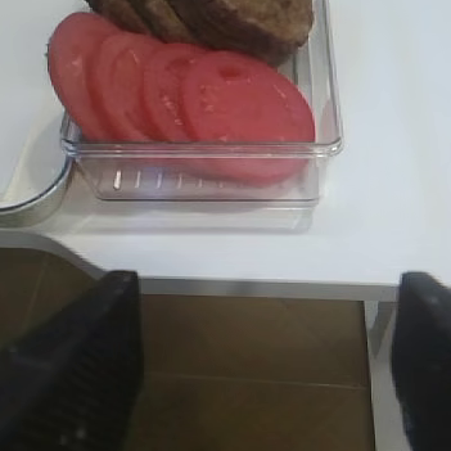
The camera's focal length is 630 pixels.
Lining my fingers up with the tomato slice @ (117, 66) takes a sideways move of 7.6 centimetres left.
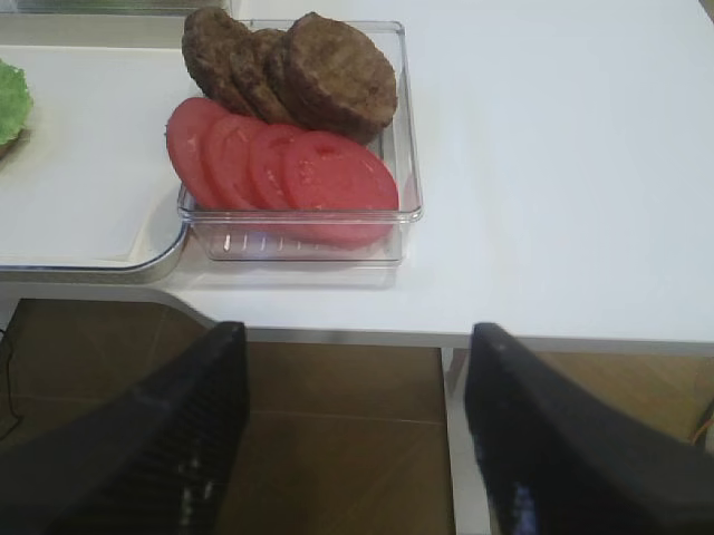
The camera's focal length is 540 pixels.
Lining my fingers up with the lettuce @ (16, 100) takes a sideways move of 23.2 centimetres left.
